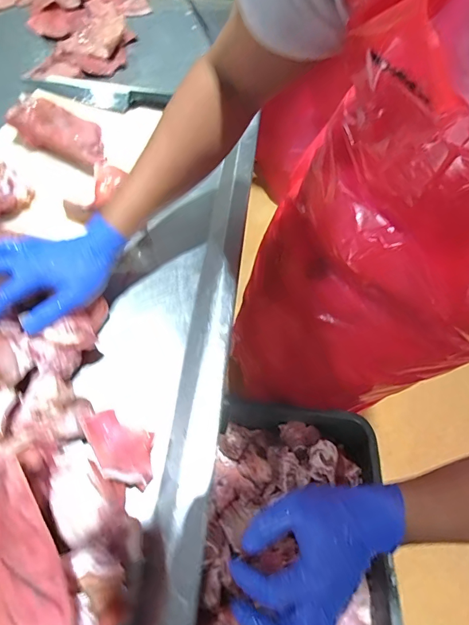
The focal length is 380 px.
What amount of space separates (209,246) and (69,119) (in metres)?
0.321

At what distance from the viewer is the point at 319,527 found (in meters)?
0.348

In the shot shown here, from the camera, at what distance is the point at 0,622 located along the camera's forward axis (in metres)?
0.264

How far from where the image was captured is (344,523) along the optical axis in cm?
34.9

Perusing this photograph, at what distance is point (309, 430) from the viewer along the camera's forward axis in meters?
0.784

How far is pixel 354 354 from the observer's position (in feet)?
1.837

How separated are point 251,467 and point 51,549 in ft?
1.761

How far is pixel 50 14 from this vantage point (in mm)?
746

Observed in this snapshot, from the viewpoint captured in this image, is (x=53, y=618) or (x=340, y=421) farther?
(x=340, y=421)

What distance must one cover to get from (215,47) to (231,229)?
21.7cm

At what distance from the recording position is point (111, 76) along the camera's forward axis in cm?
70.1

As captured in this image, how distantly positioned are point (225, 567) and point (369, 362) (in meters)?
0.410

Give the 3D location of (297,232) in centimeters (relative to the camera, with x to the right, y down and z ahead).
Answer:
(8.3, -11.6, 53.6)

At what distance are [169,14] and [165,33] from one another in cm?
11.3

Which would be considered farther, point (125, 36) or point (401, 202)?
point (125, 36)

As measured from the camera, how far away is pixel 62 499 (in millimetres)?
330

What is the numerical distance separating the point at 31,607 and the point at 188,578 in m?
0.127

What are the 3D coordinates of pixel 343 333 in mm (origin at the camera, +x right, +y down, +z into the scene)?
(145, 24, 553)

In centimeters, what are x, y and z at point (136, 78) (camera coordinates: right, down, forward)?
(-19.8, -46.7, 68.9)

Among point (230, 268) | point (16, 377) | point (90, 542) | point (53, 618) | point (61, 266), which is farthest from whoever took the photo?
point (230, 268)

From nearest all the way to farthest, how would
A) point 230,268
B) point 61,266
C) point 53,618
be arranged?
point 53,618 < point 61,266 < point 230,268

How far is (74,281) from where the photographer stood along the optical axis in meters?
0.392

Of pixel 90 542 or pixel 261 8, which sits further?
pixel 90 542
